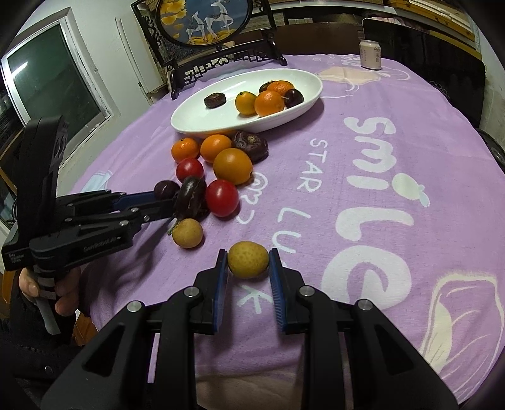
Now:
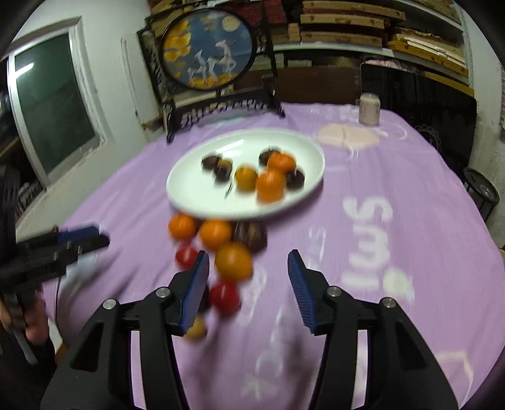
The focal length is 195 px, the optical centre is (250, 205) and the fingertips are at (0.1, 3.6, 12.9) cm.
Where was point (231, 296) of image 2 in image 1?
[229, 194]
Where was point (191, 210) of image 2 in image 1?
[193, 132]
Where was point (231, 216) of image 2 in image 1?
[230, 128]
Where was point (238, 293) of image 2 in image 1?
[236, 193]
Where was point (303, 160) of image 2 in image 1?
[301, 85]
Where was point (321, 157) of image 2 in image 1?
[318, 82]
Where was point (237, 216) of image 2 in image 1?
[236, 127]
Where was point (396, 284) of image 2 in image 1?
[407, 189]
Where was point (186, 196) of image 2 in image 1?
[189, 124]
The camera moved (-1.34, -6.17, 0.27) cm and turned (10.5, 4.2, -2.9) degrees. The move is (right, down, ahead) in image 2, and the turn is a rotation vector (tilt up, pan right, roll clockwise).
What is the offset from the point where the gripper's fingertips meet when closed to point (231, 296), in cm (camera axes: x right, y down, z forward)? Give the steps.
In image 1: (229, 194)
Lens distortion: too large to triangulate
Depth ≈ 15.9 cm
Right of the camera ≈ -1.6 cm
Down from the camera ≈ 8.1 cm
From the fingertips = (right, down, depth) - fingertips = (-1.6, 8.1, 15.9) - (0.1, 3.6, 12.9) = (-1.7, 4.5, 3.0) cm
Is that point where the fingertips would close? no
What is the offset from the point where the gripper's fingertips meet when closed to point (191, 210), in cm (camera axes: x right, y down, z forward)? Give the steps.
In image 1: (193, 132)
Lens distortion: too large to triangulate
Depth ≈ 23.3 cm
Right of the camera ≈ -7.3 cm
Down from the camera ≈ 0.5 cm
From the fingertips = (right, down, depth) - fingertips = (-7.3, 0.5, 23.3) - (0.1, 3.6, 12.9) = (-7.4, -3.1, 10.4) cm
Is that point where the fingertips would close? no
